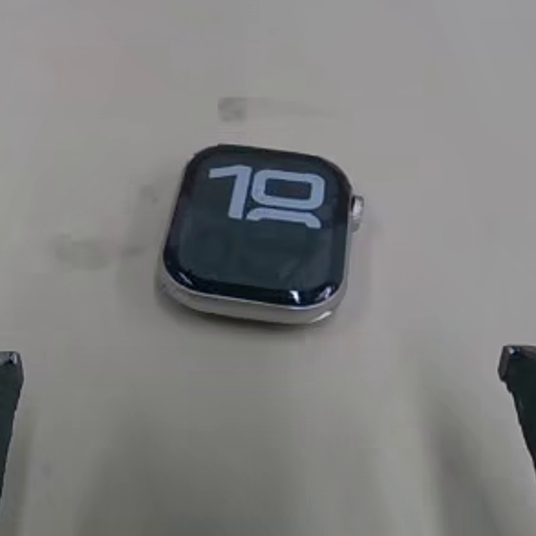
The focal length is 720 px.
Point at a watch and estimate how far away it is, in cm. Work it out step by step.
Pixel: (264, 224)
Endpoints: (172, 215), (347, 253)
Apparent span = √((347 − 172)² + (253 − 215)²) = 179 px
Physical span ≈ 3.3 cm
Depth = focal length × physical span ÷ apparent span = 720 × 3.3 ÷ 179 = 13.3 cm
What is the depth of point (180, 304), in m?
0.133
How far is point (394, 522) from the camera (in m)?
0.112
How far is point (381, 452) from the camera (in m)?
0.118
